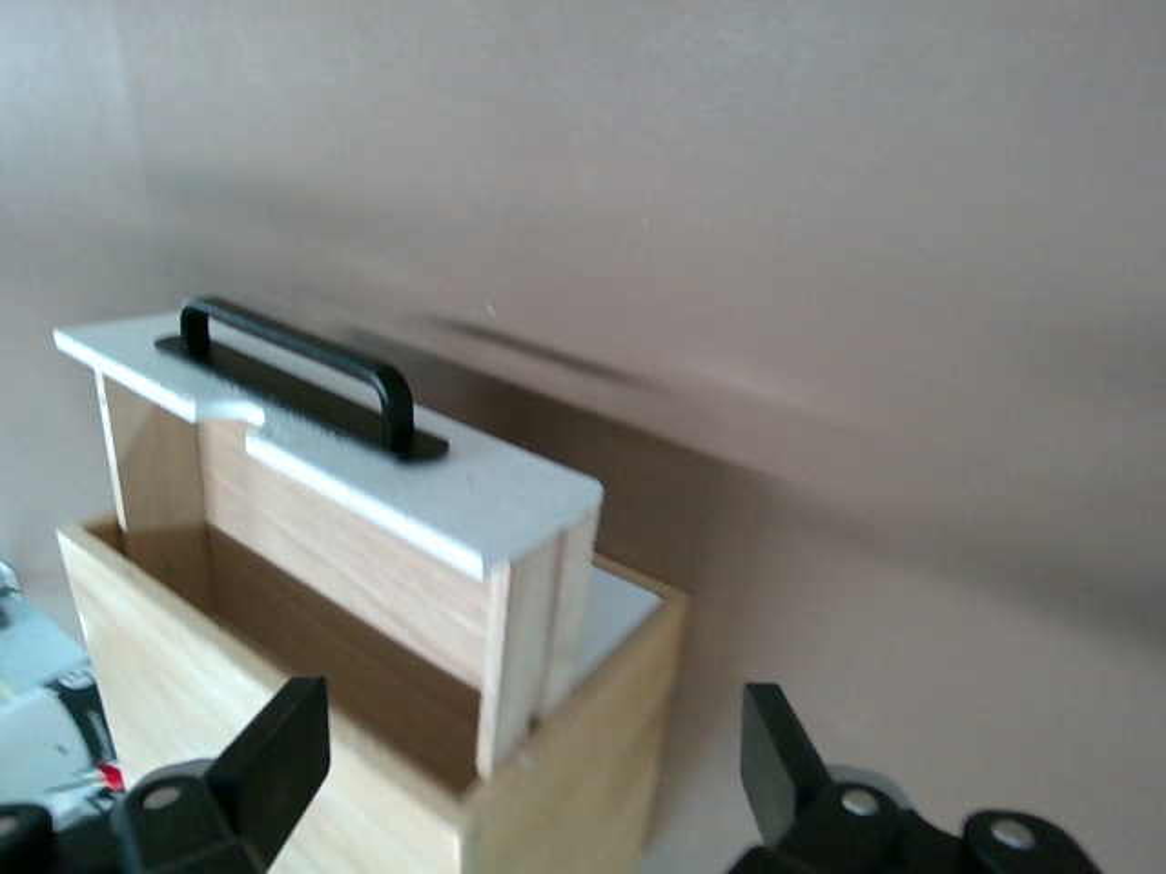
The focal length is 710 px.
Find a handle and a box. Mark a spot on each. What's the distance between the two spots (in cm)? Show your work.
Handle: at (394, 436), depth: about 29.8 cm
Box: at (500, 669), depth: about 27.6 cm
Offset in the image plane: about 10.3 cm
Depth offset = 29.8 - 27.6 = 2.2 cm
Straight-line distance = sqrt(offset in the image plane^2 + depth offset^2) = sqrt(10.3^2 + 2.2^2) = 10.5 cm
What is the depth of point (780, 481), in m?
0.370
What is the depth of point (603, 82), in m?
0.354
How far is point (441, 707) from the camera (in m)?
0.395
